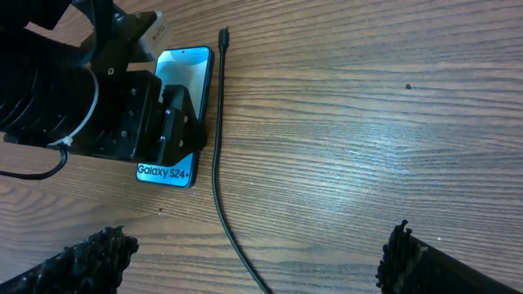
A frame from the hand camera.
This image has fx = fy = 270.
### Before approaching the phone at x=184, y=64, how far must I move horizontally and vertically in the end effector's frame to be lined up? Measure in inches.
left: 3.4, up: 1.2

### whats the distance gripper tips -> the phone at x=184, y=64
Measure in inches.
10.0

